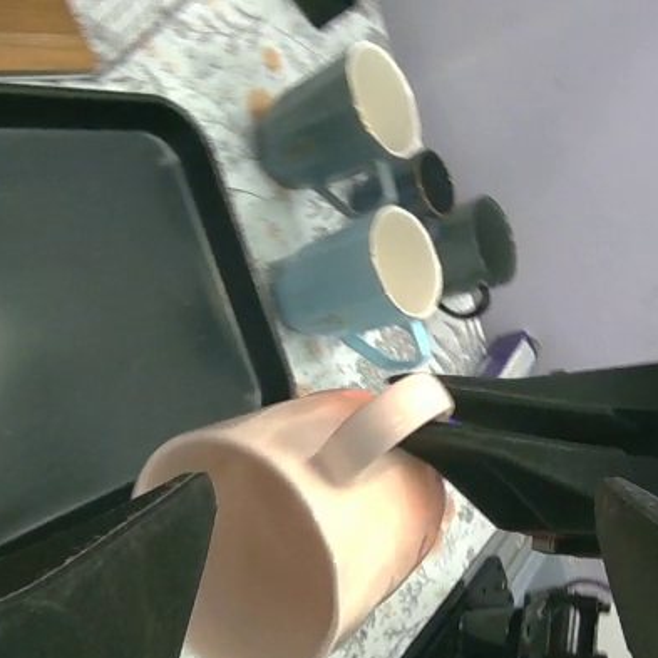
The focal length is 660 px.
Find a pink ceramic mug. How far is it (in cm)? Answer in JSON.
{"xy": [330, 514], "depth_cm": 19.7}
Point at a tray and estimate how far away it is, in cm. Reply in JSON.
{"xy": [77, 318], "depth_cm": 38.2}
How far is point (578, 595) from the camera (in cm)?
57.6
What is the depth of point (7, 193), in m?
0.358
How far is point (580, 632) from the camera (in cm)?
55.6
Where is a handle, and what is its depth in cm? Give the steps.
Location: (412, 402)
Edges: (317, 469), (442, 385)
Size in pixels = √((442 − 317)² + (469 − 385)²) = 151 px
True size ≈ 4.7 cm
Depth = focal length × true size / size in pixels = 660 × 4.7 / 151 = 20.5 cm
